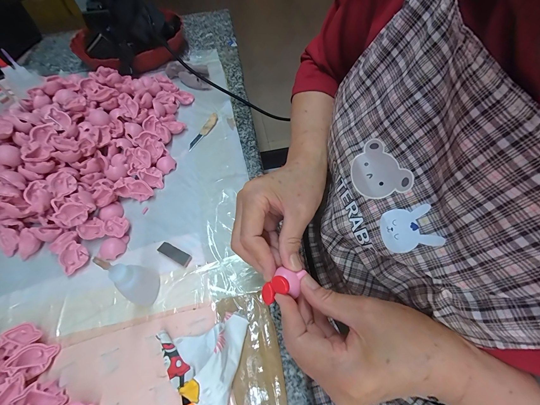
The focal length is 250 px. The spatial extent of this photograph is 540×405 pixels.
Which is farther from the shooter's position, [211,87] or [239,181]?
[211,87]

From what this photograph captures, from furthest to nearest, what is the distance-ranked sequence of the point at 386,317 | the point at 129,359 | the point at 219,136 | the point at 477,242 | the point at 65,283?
1. the point at 219,136
2. the point at 65,283
3. the point at 129,359
4. the point at 386,317
5. the point at 477,242

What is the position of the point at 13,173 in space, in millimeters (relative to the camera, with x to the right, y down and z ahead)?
(-325, -37, 317)

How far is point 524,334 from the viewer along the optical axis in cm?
13.4

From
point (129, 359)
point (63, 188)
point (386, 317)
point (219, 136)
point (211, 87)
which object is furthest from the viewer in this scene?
point (211, 87)

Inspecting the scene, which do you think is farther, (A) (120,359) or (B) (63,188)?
(B) (63,188)

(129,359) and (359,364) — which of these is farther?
(129,359)

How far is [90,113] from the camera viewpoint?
392mm

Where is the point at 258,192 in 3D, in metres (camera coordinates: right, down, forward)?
(-0.010, -0.009, 0.215)

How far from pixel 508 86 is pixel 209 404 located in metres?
0.291

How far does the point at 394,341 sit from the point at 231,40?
2.328ft

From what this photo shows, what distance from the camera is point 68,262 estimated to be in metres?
0.295

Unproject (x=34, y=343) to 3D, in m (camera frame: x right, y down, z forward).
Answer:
(-0.232, 0.139, 0.246)

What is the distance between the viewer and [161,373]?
9.22 inches

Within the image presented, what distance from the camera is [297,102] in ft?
1.108

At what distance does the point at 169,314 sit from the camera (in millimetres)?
264

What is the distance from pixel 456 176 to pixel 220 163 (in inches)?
11.87

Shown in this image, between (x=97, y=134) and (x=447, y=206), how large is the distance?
45.1 cm

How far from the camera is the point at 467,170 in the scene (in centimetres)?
14.3

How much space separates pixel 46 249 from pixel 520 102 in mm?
457

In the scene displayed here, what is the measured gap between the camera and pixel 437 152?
0.554 feet

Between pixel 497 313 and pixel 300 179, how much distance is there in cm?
16.0

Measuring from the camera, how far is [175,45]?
566mm
